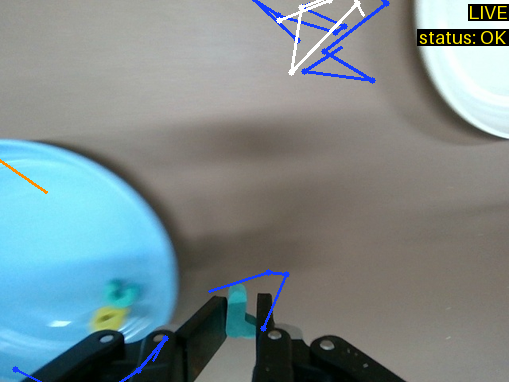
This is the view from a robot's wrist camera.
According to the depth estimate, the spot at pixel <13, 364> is 24.6cm from the camera.
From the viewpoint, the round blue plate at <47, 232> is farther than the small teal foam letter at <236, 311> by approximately 7.1cm.
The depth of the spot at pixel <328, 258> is 26.0cm.
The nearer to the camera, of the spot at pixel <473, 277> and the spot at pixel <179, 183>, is the spot at pixel <179, 183>.
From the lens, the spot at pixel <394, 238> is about 26.0cm away.
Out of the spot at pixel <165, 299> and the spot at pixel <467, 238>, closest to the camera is the spot at pixel <165, 299>.
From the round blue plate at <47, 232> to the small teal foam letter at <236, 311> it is 16.4cm.
